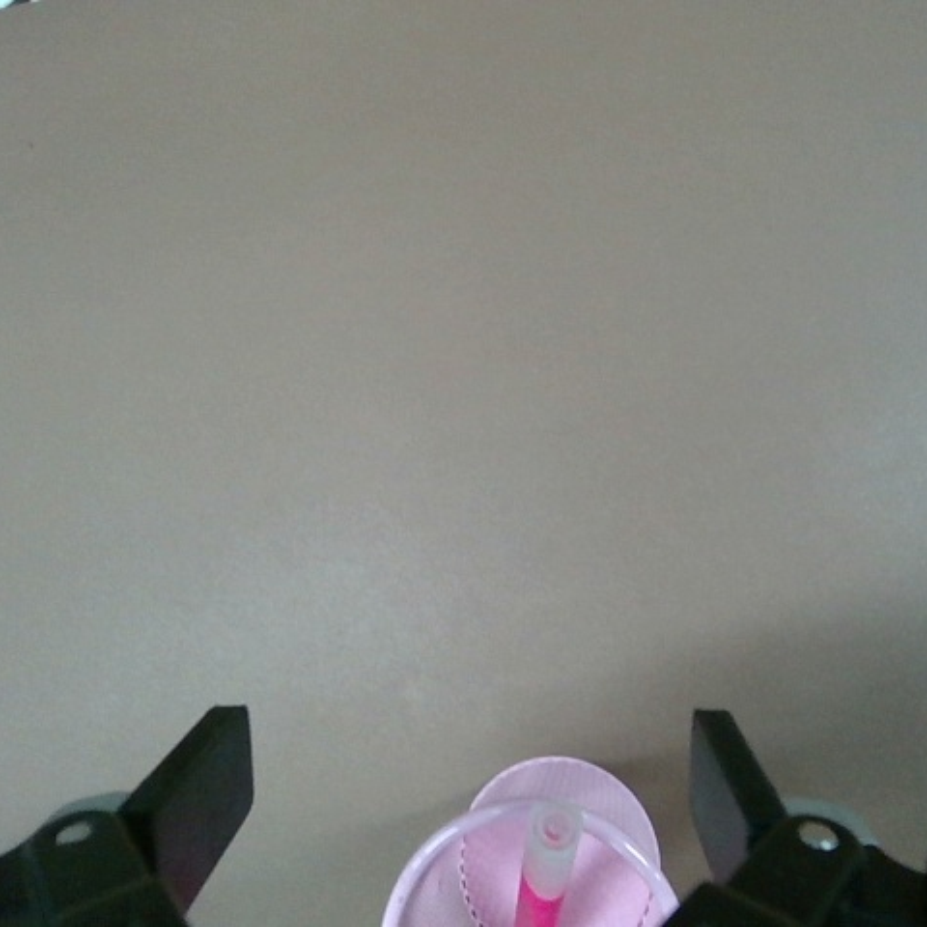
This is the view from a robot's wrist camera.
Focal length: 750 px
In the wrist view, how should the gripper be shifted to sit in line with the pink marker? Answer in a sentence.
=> Depth aside, aligning with the pink marker needs a move of 0.7 in to the right and 2.8 in down.
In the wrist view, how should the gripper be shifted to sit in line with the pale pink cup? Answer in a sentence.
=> Depth aside, aligning with the pale pink cup needs a move of 0.8 in to the left and 2.8 in down.
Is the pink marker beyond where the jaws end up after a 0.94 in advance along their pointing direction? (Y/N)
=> Y
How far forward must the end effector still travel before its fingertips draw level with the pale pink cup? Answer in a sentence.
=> The gripper's remaining advance to be level with the pale pink cup is 2.4 in.
